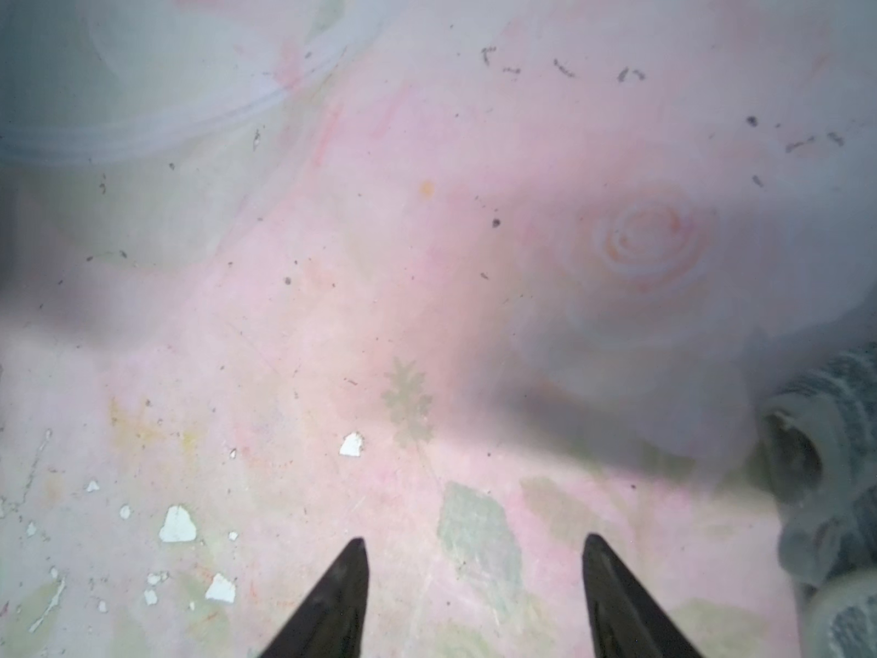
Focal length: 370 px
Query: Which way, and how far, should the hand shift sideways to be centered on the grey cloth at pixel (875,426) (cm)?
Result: right by 12.7 cm
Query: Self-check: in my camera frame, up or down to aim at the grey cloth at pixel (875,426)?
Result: up
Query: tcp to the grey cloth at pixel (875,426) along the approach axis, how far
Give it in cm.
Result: 2.8 cm
